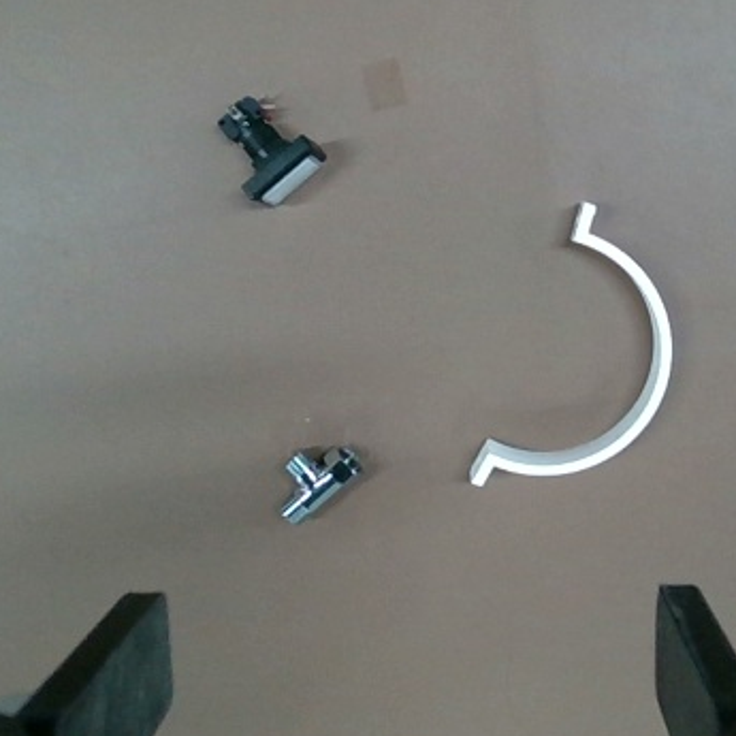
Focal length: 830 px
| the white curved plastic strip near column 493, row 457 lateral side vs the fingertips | Right |
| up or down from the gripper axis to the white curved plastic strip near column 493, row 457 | Down |
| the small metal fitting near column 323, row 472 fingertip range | 39 cm |
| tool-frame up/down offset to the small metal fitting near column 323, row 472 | Down by 9 cm |
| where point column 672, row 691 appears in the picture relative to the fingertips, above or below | Below |
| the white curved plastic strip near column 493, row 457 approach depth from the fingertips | 37 cm |
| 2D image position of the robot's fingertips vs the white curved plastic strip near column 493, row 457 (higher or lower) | Lower |
